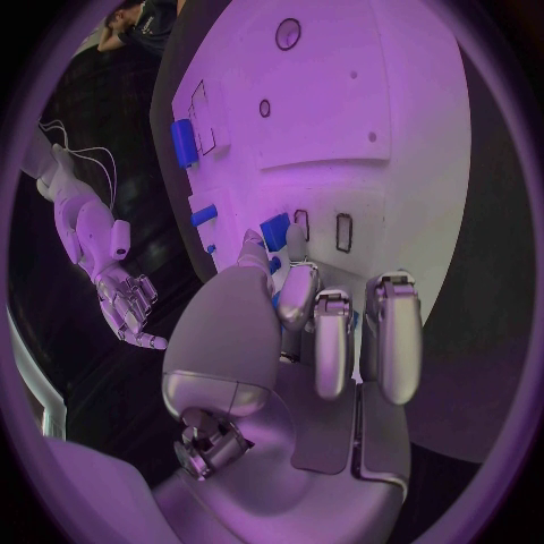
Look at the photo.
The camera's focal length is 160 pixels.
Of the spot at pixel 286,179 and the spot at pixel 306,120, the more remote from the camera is the spot at pixel 286,179.
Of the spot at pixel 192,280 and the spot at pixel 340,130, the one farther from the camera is the spot at pixel 192,280.
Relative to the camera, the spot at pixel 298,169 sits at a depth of 11.6 centimetres.
